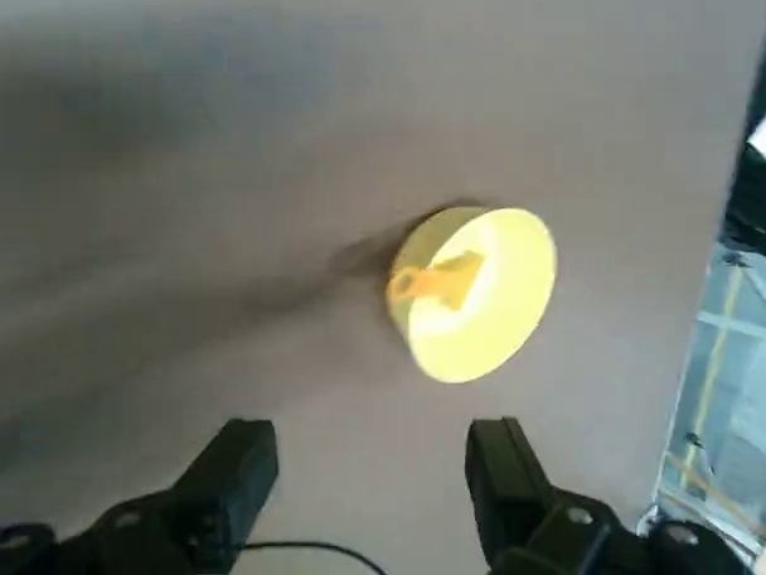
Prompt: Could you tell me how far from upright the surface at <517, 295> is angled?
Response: 21 deg.

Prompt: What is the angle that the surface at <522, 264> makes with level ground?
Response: 71 deg.

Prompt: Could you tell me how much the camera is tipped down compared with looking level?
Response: 50 deg.

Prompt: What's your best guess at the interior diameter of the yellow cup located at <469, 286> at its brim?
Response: 4 in.

